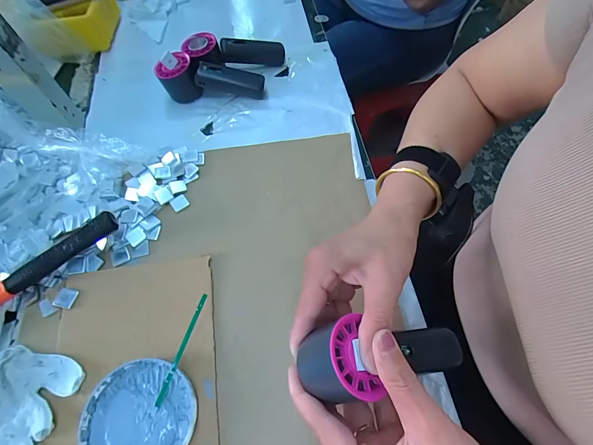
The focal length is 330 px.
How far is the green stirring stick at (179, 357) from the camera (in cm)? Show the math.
Endpoints: (205, 293), (156, 407)
Physical span ≈ 12.2 cm
Apparent span = √((205 − 156)² + (407 − 293)²) = 124 px
Depth = focal length × physical span ÷ apparent span = 330 × 12.2 ÷ 124 = 32.5 cm
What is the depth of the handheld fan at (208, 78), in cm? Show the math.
Endpoints: (154, 67), (262, 98)
Physical span ≈ 17.3 cm
Apparent span = √((262 − 154)² + (98 − 67)²) = 112 px
Depth = focal length × physical span ÷ apparent span = 330 × 17.3 ÷ 112 = 51.0 cm
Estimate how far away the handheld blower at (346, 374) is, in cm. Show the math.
Endpoints: (307, 391), (450, 330)
Physical span ≈ 12.9 cm
Apparent span = √((450 − 307)² + (391 − 330)²) = 155 px
Depth = focal length × physical span ÷ apparent span = 330 × 12.9 ÷ 155 = 27.5 cm
